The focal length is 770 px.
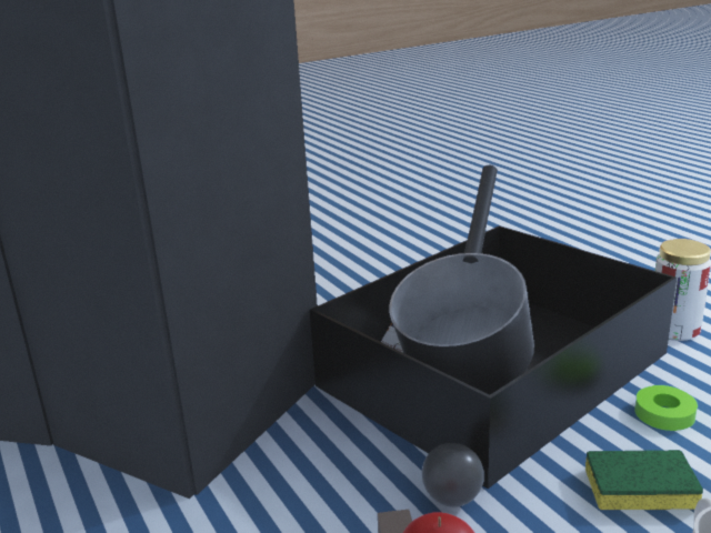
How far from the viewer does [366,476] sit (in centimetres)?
88.4

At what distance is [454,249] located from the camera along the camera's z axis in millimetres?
1183

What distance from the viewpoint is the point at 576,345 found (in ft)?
2.964

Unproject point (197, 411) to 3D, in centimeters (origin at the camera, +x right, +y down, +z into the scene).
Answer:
(-17.4, 15.9, 84.4)

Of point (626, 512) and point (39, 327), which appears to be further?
point (39, 327)

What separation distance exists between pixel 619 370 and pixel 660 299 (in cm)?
11.5

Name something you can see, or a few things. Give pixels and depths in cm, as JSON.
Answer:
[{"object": "jar", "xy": [688, 284], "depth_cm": 108.3}, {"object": "sponge", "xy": [642, 480], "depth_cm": 81.8}, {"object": "ball", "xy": [452, 474], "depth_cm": 79.8}]

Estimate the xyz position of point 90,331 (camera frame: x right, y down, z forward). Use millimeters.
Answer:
(-288, 71, 835)

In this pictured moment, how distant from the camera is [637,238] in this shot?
1.482 m

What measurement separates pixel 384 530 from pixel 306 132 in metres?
1.743

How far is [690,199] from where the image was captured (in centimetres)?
166.1

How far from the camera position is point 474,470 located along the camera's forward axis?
0.806 metres

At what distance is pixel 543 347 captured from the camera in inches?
44.21

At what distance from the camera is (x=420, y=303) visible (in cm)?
103.6

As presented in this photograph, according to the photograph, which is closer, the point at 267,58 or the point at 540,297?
the point at 267,58

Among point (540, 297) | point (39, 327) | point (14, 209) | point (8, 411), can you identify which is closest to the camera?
point (14, 209)

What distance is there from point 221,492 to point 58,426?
23.4cm

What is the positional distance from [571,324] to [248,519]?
59.6cm
